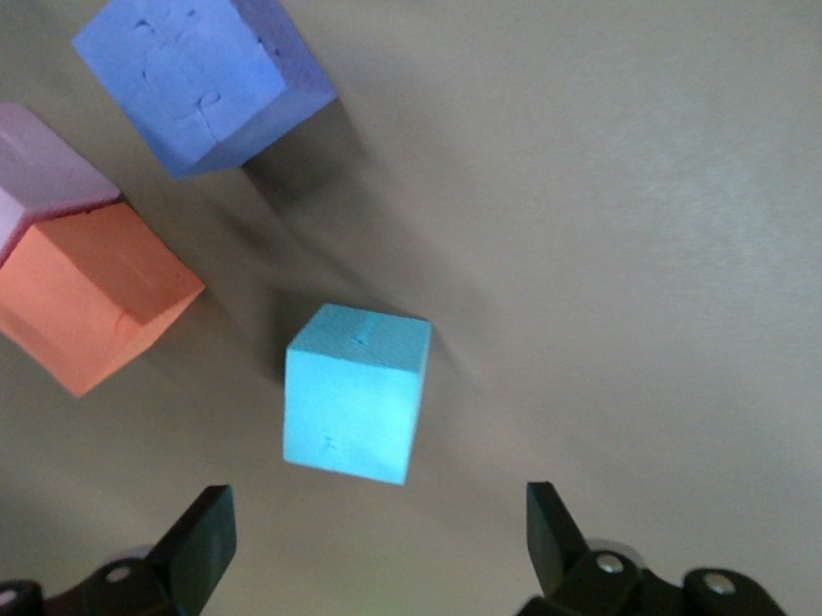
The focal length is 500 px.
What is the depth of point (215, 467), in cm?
31.9
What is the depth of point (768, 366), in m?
0.246
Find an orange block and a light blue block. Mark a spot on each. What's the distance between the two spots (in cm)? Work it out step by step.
Orange block: at (93, 288), depth ~ 21.7 cm
Light blue block: at (355, 362), depth ~ 20.9 cm
Offset across the image ~ 12.1 cm
Depth offset = 21.7 - 20.9 = 0.8 cm
Distance = sqrt(offset across the image**2 + depth offset**2) = sqrt(12.1**2 + 0.8**2) = 12.1 cm
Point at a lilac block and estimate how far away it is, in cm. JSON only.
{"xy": [46, 180], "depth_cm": 23.0}
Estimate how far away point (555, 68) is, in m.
0.213
